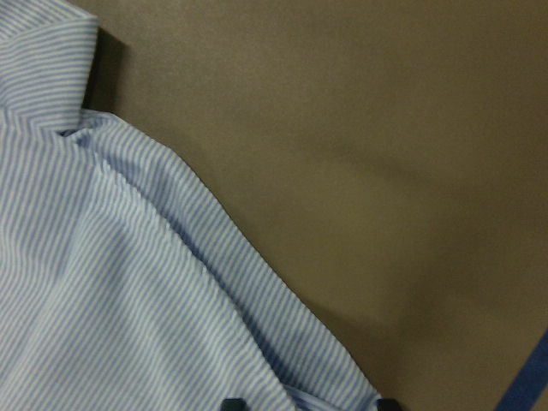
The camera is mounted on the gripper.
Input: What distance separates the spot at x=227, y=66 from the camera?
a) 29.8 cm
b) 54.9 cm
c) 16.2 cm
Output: c
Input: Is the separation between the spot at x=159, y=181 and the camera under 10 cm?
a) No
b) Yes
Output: a
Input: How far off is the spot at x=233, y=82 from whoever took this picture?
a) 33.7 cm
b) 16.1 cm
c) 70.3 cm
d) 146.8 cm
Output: b
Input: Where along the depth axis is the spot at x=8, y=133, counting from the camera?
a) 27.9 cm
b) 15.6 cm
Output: b
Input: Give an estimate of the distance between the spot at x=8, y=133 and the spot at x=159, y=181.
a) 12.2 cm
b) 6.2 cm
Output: b
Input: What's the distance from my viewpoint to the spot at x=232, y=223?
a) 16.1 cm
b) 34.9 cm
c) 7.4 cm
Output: a
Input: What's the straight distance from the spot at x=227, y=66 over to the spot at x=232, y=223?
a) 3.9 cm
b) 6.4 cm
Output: b
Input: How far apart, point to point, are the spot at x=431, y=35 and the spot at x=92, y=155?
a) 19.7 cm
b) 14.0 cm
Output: b
